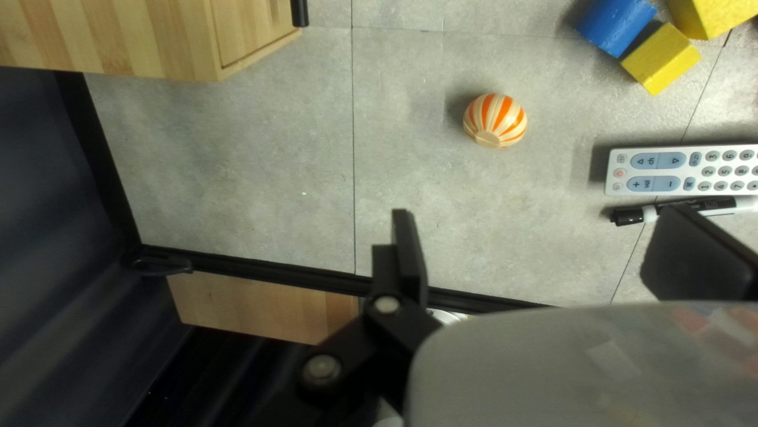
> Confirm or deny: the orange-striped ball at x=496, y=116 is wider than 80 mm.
no
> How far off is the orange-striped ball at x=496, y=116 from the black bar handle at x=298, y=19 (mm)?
176 mm
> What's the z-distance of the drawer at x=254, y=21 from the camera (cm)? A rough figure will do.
30 cm
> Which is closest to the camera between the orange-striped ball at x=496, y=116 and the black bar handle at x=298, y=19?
the black bar handle
